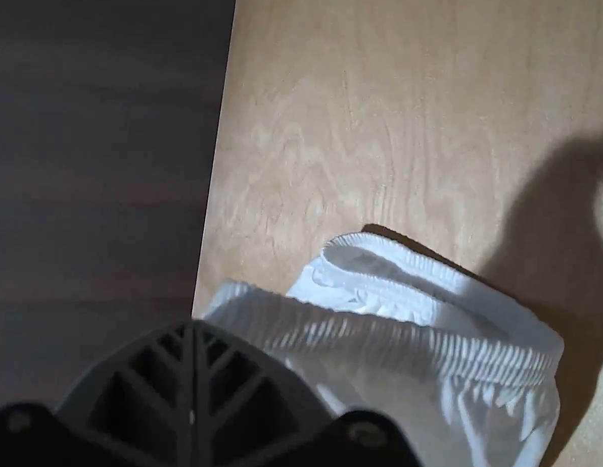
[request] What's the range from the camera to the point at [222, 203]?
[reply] 46.8cm
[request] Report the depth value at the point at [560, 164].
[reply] 21.3cm
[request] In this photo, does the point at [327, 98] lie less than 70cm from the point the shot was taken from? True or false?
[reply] true
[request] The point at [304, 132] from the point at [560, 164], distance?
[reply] 18.5cm
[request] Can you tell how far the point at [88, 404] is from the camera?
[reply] 7.9cm
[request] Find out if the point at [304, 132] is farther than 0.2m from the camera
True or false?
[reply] true
